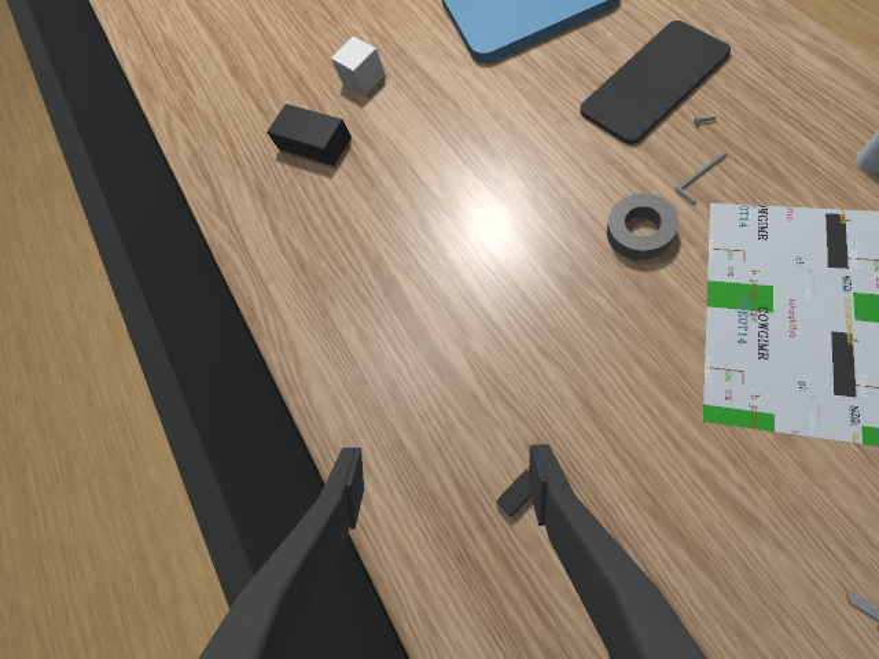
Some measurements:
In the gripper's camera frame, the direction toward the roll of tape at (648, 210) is up.
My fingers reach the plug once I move 6.0cm to the right, 16.9cm down and 22.4cm forward.
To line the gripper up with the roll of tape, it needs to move 19.3cm to the right.
